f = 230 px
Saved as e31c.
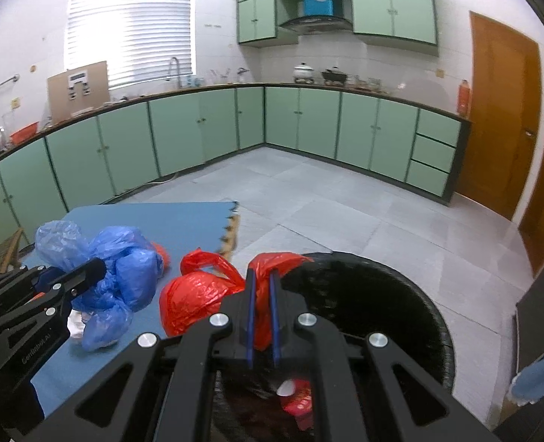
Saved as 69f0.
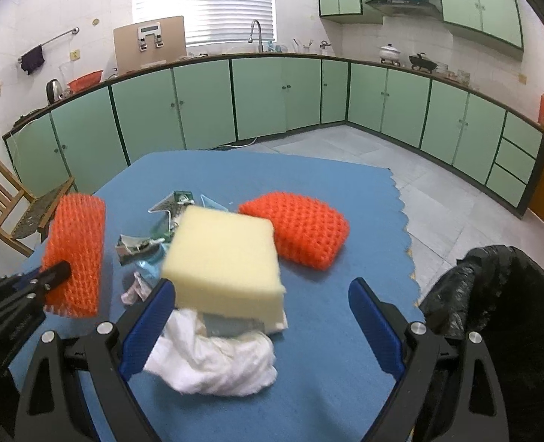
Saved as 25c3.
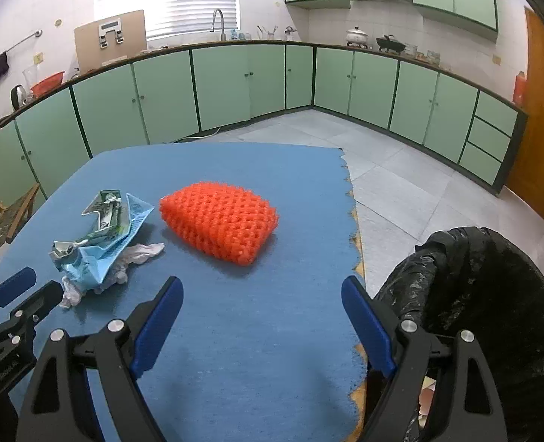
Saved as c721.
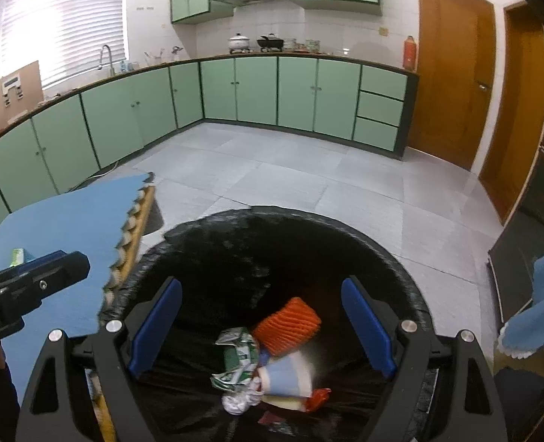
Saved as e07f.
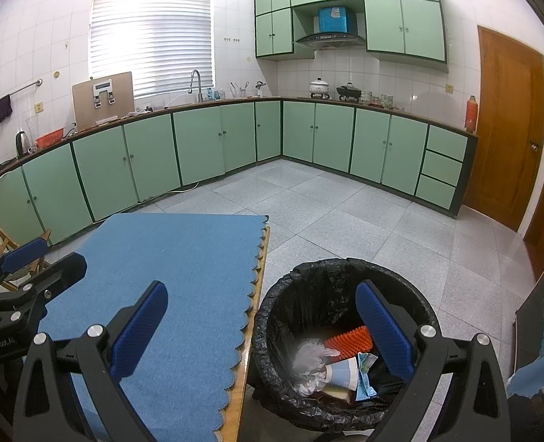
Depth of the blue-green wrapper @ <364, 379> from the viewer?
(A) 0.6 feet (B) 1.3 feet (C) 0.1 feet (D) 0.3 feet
B
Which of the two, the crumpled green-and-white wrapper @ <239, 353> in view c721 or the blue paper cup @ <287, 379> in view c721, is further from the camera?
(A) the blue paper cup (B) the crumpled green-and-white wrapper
B
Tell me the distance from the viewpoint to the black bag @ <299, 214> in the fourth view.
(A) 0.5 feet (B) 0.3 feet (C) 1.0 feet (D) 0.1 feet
C
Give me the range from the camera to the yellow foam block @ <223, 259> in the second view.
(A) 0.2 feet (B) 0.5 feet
B
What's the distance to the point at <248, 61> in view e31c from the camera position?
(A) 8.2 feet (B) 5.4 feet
A
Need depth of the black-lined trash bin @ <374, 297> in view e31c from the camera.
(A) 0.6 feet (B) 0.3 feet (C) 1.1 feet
C
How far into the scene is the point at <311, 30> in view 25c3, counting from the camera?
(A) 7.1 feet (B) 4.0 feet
A
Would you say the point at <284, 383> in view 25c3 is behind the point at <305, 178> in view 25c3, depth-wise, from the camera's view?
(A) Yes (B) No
B
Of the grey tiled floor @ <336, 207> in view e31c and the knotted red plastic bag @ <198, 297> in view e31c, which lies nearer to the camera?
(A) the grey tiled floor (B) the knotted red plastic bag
B
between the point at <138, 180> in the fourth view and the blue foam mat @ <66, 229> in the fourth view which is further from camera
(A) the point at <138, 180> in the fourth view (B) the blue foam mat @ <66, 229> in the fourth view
A
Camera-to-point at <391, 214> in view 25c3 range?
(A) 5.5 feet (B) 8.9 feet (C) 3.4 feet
C
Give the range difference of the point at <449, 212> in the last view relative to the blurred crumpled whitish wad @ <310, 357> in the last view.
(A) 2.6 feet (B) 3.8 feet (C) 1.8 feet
B
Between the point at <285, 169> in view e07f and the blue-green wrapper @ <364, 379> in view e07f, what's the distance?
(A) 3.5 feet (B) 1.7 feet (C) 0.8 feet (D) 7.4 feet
D
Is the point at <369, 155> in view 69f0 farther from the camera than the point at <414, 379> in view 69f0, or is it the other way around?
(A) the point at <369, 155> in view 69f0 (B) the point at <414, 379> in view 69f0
A
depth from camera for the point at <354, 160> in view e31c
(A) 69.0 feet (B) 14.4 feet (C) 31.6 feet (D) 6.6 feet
D
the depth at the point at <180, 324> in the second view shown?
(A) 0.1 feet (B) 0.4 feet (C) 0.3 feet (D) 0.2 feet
B
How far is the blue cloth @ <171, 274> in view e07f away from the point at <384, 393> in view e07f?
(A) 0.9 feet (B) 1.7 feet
B
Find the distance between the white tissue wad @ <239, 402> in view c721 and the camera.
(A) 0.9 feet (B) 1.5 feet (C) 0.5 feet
A
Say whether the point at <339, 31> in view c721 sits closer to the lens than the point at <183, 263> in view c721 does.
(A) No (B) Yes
A
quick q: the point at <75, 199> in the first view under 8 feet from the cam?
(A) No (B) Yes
B
